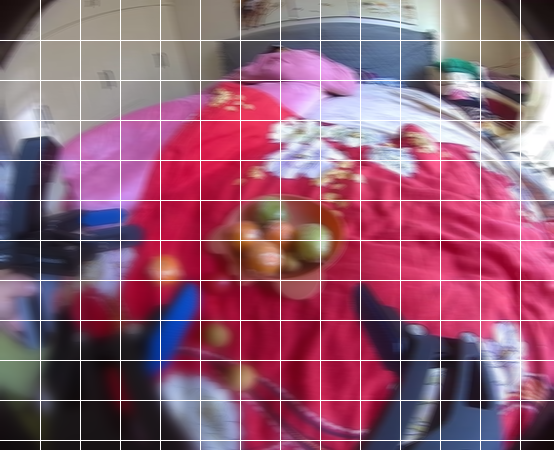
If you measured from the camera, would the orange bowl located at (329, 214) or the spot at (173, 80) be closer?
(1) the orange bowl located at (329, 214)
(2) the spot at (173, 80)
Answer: 1
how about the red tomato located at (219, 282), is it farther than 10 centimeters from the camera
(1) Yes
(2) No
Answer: 1
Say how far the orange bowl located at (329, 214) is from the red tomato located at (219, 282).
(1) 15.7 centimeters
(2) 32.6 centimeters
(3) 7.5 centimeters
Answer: 1
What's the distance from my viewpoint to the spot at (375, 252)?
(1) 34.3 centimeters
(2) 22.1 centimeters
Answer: 2
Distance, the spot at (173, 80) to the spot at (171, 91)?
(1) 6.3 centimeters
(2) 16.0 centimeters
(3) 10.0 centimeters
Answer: 2
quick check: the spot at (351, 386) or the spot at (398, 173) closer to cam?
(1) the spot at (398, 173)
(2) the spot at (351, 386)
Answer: 2
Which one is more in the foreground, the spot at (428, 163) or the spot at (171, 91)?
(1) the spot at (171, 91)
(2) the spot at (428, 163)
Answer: 2
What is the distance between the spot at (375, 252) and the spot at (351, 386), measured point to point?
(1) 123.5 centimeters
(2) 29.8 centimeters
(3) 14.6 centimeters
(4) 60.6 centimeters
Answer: 3
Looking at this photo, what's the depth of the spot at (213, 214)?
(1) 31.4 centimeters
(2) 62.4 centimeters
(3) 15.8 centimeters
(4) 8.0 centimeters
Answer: 1
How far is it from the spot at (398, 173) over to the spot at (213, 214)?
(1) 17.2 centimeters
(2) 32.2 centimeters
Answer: 2
